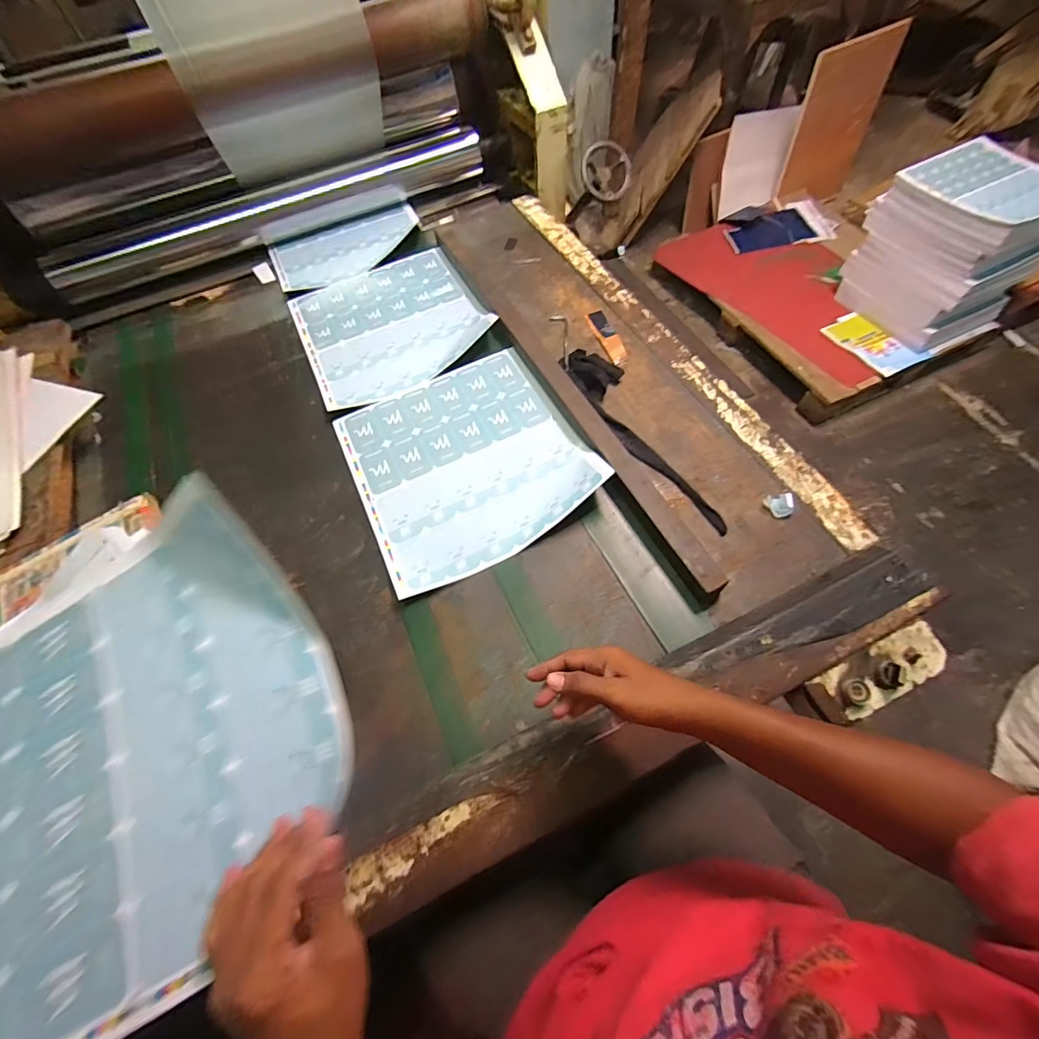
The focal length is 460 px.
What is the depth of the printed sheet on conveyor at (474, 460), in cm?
75.8
